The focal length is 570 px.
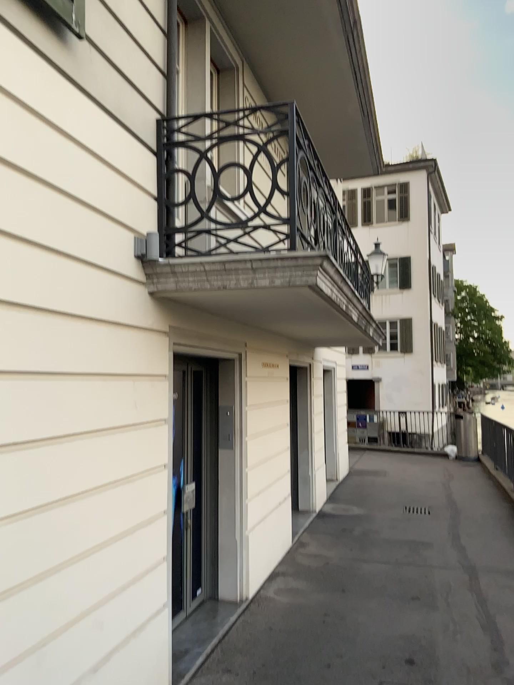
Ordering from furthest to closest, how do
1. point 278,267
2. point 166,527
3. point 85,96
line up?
point 166,527 > point 278,267 > point 85,96

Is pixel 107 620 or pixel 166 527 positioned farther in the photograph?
pixel 166 527

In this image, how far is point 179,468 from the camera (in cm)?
474

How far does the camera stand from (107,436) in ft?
9.45

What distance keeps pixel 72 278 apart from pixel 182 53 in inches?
113

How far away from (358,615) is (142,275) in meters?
3.30

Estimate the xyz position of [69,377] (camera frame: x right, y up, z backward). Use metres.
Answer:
(-0.85, -0.17, -2.57)

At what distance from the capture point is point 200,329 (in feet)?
13.9

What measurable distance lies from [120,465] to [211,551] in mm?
2236

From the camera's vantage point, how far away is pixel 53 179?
8.15 feet

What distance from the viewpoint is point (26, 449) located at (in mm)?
2277

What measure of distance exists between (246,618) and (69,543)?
2.51m

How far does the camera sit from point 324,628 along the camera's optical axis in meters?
4.38

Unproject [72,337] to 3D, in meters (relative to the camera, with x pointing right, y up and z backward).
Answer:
(-0.85, 0.02, -2.60)

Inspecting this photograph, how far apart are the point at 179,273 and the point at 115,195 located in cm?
53

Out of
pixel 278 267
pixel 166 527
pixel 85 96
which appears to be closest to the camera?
pixel 85 96

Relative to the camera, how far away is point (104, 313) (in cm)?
287

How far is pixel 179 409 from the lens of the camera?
15.7ft

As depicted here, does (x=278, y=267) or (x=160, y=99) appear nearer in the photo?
(x=278, y=267)

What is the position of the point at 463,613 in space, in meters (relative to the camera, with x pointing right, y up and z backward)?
(1.71, -2.27, -4.76)

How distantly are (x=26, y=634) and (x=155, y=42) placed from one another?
3.25 meters

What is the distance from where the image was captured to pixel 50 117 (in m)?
2.48
